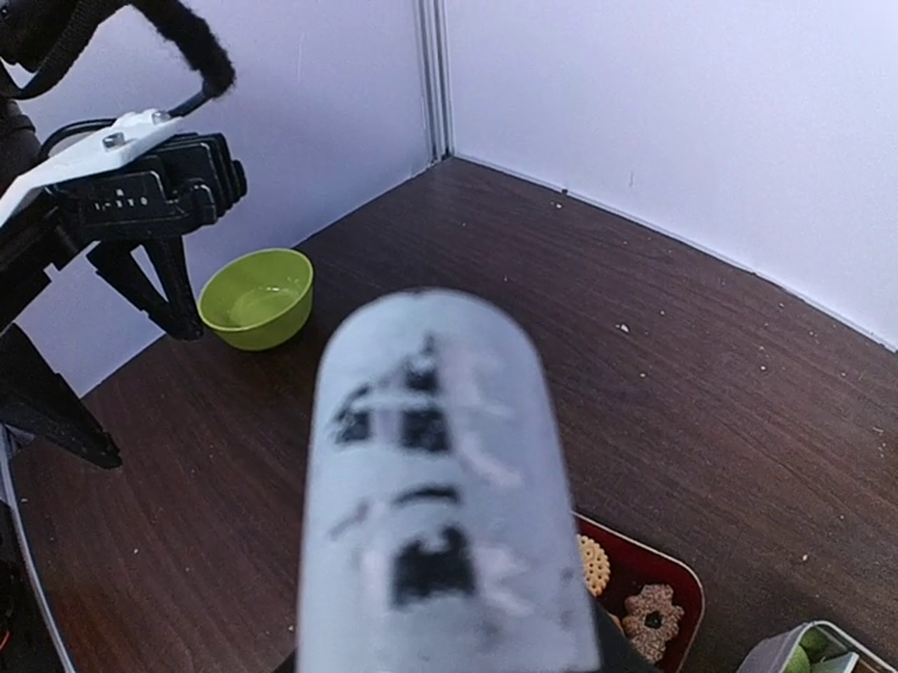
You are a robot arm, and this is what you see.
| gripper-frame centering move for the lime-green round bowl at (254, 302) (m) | 0.20 to the left, 0.06 down |
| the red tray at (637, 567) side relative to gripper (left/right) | right |
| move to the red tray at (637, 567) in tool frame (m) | 0.11 to the right, 0.15 down, 0.12 forward |
